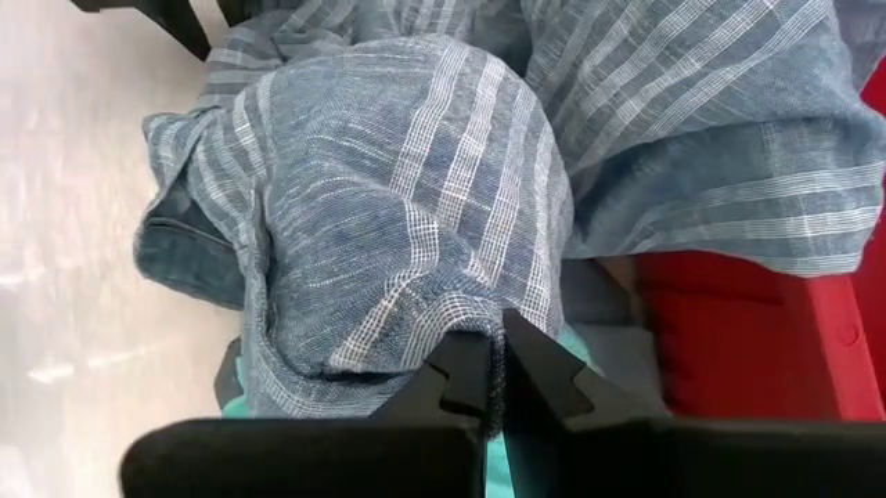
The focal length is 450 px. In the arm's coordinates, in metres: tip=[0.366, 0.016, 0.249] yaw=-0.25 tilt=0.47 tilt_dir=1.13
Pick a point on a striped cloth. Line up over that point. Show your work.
Striped cloth: at (471, 325)
Spot straight below the gripper: (429, 307)
Error right in the image ~ -0.008 m (measured in the arm's xy plane; from this camera angle, the point appears right of the landing spot)
Error up in the image ~ 0.001 m
Image right, in the arm's axes = (cos(yaw), sin(yaw)) = (cos(-0.25), sin(-0.25)) = (0.969, -0.247)
Image up, in the arm's axes = (-sin(yaw), cos(yaw)) = (0.247, 0.969)
Move = error right * image right + error up * image up = -0.008 * (0.969, -0.247) + 0.001 * (0.247, 0.969) = (-0.008, 0.003) m
New position = tip + move = (0.366, 0.016) + (-0.008, 0.003) = (0.358, 0.019) m
Length of the move = sqrt((-0.008)**2 + 0.003**2) = 0.009 m
Lined up to begin with (within 0.02 m)? 0.009 < 0.02, so yes
